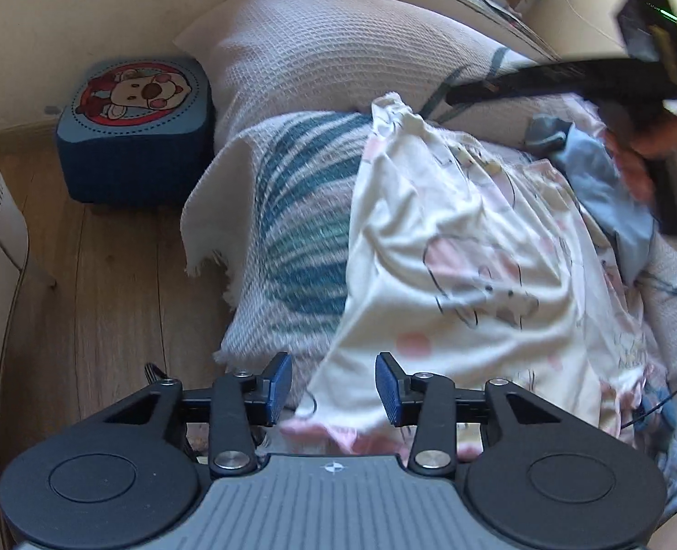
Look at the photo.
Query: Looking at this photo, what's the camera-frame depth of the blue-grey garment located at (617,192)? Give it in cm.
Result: 38.6 centimeters
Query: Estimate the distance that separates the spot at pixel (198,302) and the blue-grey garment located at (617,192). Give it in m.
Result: 0.717 meters
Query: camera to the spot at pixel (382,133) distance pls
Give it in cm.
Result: 26.8 centimeters
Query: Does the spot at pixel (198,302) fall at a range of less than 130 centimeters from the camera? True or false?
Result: true
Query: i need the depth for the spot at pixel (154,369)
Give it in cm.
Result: 47.9 centimeters
